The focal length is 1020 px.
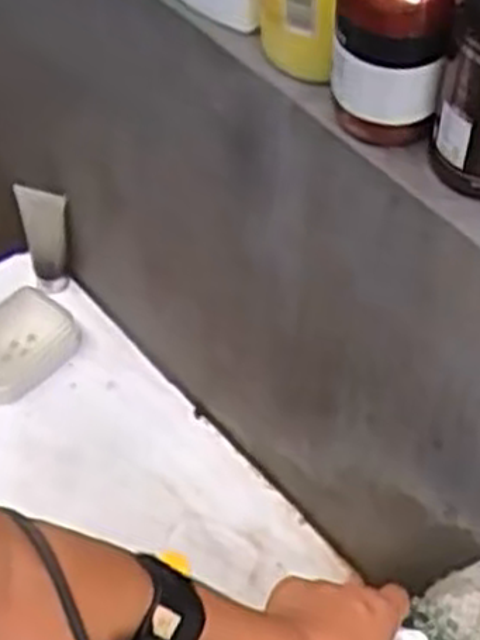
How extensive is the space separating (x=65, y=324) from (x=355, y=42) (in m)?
0.690

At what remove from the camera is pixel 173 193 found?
0.888 meters

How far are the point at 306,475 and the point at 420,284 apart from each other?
400 mm

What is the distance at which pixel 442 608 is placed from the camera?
2.228 feet

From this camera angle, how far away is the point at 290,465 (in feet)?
3.429

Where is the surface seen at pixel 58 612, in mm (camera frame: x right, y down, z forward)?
(-75, 120, 430)

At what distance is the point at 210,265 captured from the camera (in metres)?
0.910

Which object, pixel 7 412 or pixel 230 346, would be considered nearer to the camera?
pixel 230 346

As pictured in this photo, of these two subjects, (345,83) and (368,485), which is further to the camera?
(368,485)

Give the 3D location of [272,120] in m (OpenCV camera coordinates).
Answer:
(0.022, -0.137, 0.698)

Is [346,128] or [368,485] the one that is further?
[368,485]

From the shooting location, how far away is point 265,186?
2.439 ft

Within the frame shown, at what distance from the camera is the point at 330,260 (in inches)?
28.68

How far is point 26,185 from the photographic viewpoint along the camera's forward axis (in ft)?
3.819

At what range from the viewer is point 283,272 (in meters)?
0.787

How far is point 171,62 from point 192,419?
1.597 ft

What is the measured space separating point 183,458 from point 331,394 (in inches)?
11.94

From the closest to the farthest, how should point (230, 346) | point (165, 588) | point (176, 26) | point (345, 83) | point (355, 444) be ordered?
point (165, 588), point (345, 83), point (176, 26), point (355, 444), point (230, 346)

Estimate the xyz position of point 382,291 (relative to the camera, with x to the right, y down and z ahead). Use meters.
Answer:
(0.099, -0.020, 0.705)

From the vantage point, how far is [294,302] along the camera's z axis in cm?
80.2

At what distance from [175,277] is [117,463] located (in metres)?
0.243

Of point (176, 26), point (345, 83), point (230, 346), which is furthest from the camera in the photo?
point (230, 346)

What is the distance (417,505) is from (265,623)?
0.340m
